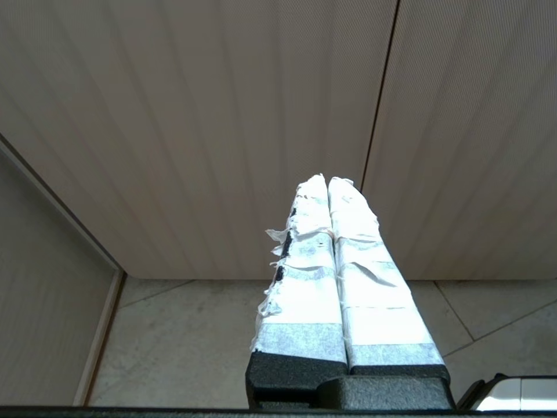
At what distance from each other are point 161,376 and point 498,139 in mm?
666

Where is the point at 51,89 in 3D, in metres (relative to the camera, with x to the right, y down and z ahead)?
(-0.221, -0.117, 0.380)

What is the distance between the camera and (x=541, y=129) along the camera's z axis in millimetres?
391

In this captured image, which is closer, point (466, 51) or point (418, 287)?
point (466, 51)

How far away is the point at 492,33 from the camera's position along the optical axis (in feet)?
1.007

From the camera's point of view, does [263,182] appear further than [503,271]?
No

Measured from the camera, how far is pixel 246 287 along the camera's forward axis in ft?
2.603

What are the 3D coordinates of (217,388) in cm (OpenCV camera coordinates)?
(-10.8, 32.4, 67.9)

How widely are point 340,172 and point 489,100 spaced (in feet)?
0.583

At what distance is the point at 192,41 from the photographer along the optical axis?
32.7cm

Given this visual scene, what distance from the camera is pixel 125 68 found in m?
0.355

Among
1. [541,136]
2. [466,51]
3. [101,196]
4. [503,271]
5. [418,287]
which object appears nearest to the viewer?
[466,51]

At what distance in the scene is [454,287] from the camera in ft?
2.506

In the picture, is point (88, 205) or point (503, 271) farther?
point (503, 271)

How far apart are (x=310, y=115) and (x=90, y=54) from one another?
209 millimetres

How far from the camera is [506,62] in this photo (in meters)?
0.328

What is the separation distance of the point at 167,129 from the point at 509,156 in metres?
0.391

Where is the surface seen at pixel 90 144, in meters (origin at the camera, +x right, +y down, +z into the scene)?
(-0.215, -0.073, 0.443)

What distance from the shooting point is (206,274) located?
29.04 inches

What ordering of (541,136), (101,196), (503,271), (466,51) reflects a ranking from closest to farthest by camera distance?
(466,51)
(541,136)
(101,196)
(503,271)

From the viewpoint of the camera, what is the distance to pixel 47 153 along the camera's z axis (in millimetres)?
459

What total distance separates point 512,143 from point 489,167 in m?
0.044

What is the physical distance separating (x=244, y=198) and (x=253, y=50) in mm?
225
